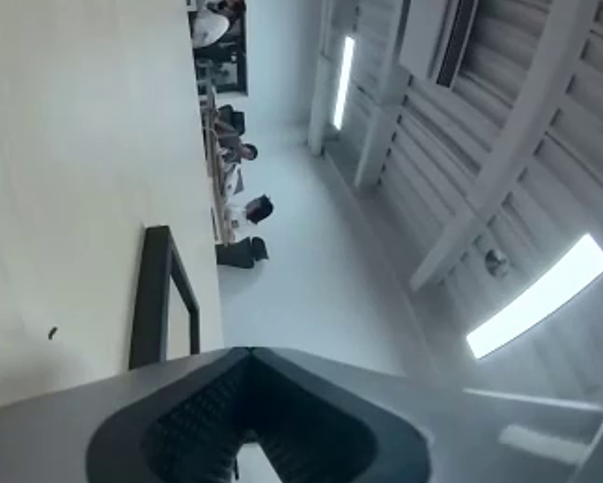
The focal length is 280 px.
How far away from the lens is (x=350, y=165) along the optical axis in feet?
11.532

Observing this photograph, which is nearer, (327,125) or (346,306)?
(346,306)

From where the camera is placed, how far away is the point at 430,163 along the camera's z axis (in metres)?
2.415

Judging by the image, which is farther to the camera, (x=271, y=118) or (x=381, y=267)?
(x=271, y=118)

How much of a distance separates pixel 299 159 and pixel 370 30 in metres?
1.771

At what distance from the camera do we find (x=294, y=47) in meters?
3.106

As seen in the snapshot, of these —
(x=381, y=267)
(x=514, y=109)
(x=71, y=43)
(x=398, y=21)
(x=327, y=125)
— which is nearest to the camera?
(x=71, y=43)

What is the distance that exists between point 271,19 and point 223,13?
5.337 ft

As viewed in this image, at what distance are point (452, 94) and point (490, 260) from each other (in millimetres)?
1359

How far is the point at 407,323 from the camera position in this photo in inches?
96.25

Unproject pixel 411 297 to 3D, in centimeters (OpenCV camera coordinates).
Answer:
(100.6, 51.5, 254.2)

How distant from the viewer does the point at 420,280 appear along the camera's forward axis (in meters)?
2.462

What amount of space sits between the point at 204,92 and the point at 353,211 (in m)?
2.359

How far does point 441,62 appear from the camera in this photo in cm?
167.0

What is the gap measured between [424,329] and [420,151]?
5.186 ft

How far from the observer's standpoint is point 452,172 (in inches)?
86.37

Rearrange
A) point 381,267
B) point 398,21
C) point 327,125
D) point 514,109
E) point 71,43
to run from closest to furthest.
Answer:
1. point 71,43
2. point 514,109
3. point 398,21
4. point 381,267
5. point 327,125

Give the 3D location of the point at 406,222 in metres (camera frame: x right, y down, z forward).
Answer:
(1.100, -0.185, 2.930)

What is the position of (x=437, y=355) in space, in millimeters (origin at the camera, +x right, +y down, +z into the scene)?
(1153, 959, 2251)

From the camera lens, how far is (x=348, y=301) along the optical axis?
2.537 metres

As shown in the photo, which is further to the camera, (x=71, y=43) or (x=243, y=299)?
(x=243, y=299)

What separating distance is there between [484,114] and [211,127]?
2004mm

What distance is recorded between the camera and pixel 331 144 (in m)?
3.743
